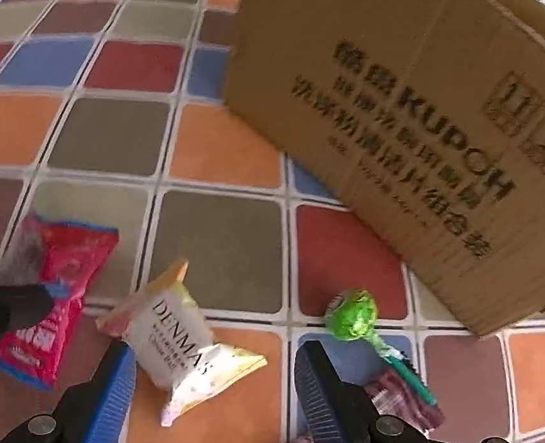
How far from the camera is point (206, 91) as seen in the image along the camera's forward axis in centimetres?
26.6

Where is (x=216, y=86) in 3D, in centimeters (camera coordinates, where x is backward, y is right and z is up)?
(-27.1, -3.8, 9.8)

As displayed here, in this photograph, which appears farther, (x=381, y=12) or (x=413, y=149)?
(x=413, y=149)

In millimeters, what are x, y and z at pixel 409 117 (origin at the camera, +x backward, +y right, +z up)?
(-168, 63, 47)

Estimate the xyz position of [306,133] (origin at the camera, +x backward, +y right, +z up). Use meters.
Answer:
(-0.221, 0.020, 0.050)

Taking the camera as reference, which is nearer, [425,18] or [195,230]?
[425,18]

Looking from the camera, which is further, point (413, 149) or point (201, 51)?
point (201, 51)

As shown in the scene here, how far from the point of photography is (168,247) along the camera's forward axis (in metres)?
0.193

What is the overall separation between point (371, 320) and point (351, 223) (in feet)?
0.233

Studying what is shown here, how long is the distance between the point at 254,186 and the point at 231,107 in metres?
0.062

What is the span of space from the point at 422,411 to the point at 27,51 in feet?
1.222

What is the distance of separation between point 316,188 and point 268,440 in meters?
0.146

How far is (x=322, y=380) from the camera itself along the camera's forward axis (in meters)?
0.092

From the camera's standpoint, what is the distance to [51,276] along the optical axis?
0.499ft

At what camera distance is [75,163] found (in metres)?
0.206

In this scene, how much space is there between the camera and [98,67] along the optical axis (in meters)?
0.257

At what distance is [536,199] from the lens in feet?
0.459

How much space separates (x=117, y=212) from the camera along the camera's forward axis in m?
0.196

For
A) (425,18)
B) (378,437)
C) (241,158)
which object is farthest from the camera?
(241,158)

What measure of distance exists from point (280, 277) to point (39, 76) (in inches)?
8.93

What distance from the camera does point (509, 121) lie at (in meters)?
0.133

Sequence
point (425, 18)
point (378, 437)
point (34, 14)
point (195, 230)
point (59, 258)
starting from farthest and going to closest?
point (34, 14), point (195, 230), point (59, 258), point (425, 18), point (378, 437)
